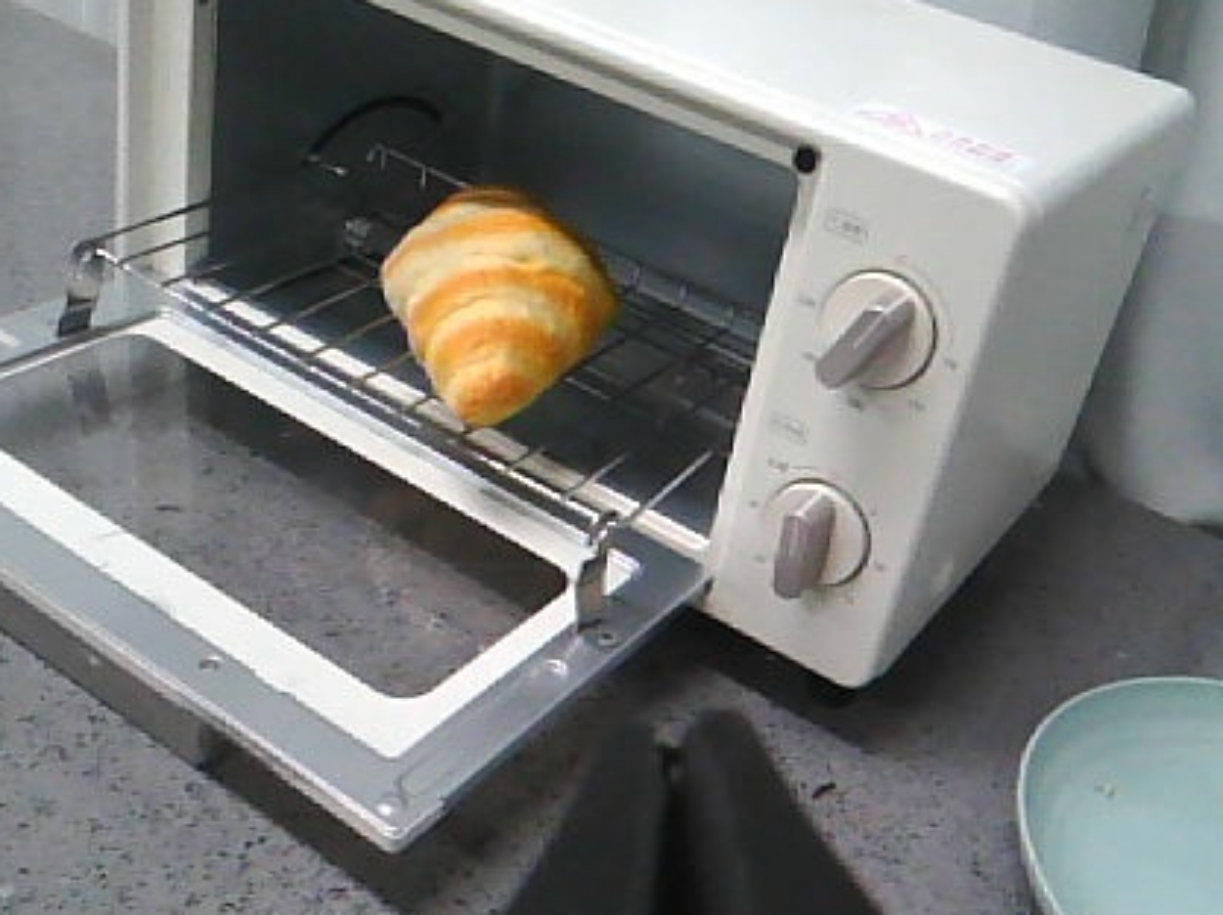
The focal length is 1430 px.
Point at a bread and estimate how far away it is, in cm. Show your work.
Position in the image: (500, 291)
Edges: (420, 359), (569, 231)
Apparent size = √((569 - 420)² + (359 - 231)²) = 196 px
Real size ≈ 7.3 cm
Distance = focal length × real size / apparent size = 1430 × 7.3 / 196 = 53.3 cm
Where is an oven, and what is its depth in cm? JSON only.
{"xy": [863, 203], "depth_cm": 41.9}
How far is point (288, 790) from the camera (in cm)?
43.0
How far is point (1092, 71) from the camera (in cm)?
54.5
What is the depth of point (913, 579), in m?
0.467
